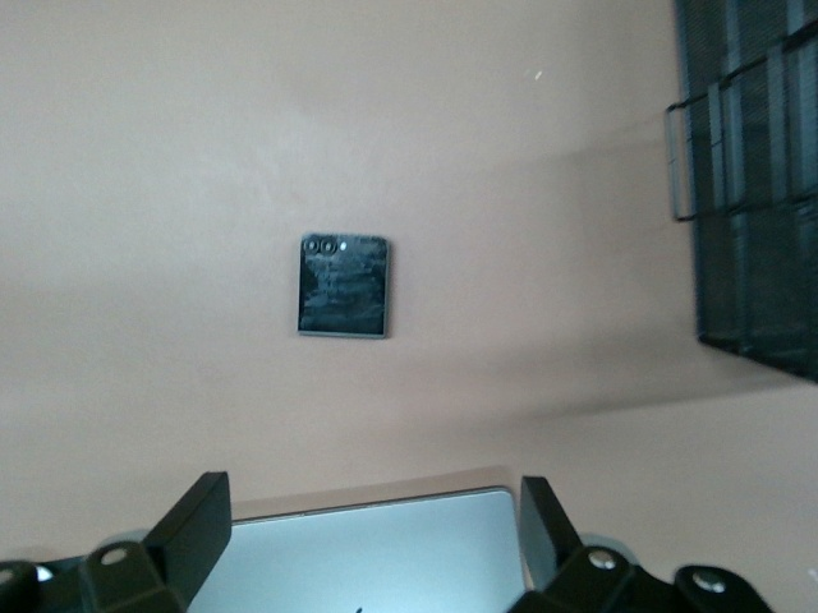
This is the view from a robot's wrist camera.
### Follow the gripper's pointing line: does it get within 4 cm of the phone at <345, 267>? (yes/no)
no

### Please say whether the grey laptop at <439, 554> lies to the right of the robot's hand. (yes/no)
yes

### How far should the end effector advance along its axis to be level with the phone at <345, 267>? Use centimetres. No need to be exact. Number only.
25

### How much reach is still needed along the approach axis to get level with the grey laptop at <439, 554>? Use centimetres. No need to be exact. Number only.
25

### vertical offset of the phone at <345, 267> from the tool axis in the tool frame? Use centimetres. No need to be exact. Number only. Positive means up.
6

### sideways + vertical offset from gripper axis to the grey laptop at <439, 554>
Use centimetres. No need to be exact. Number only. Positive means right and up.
[4, -19]

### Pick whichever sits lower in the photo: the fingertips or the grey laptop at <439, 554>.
the grey laptop at <439, 554>

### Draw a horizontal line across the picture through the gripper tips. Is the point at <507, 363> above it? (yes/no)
yes

